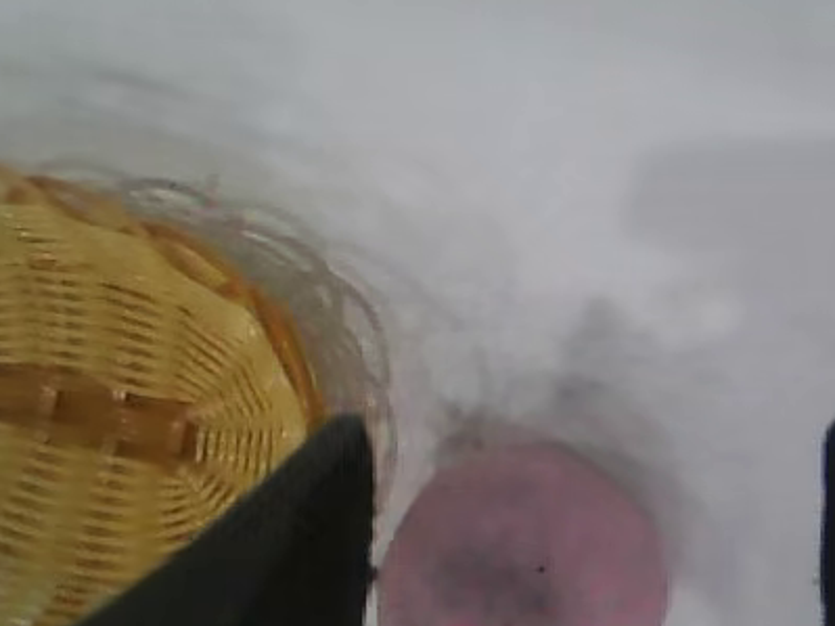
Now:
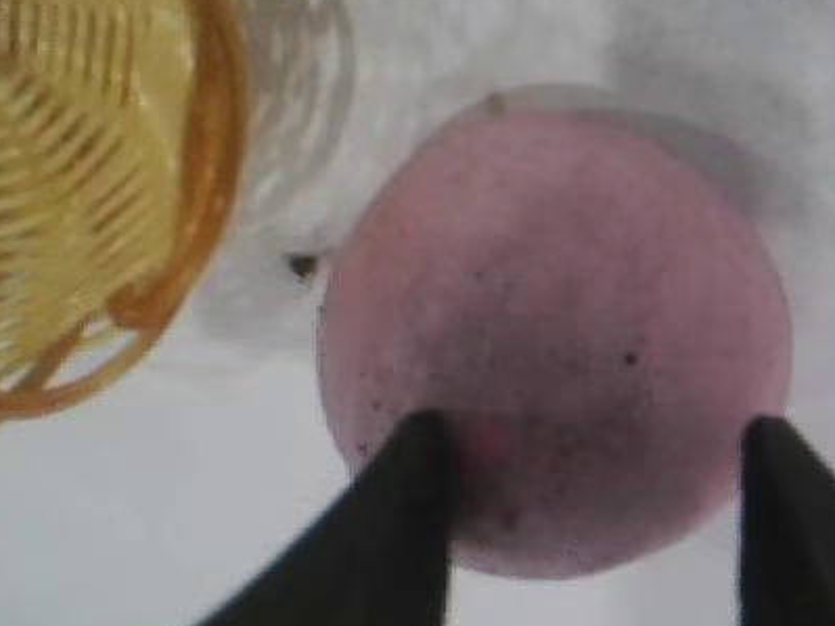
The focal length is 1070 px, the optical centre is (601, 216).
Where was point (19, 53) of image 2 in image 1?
[207, 461]
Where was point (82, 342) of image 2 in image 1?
hidden
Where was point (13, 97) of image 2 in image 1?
[203, 488]
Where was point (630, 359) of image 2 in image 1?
[541, 569]
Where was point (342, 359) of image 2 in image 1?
[389, 605]
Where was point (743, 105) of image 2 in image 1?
[625, 430]
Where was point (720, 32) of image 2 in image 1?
[604, 389]
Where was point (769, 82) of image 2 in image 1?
[636, 414]
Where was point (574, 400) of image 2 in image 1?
[513, 599]
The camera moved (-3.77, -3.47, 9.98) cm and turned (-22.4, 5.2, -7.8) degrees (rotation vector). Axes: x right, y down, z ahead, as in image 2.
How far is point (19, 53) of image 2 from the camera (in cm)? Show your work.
Same point in image 1: (207, 461)
Lens distortion: too large to triangulate
Estimated depth ≈ 15.0 cm
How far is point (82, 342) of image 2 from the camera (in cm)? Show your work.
Same point in image 1: hidden, so can't triangulate
Estimated depth ≈ 14.0 cm
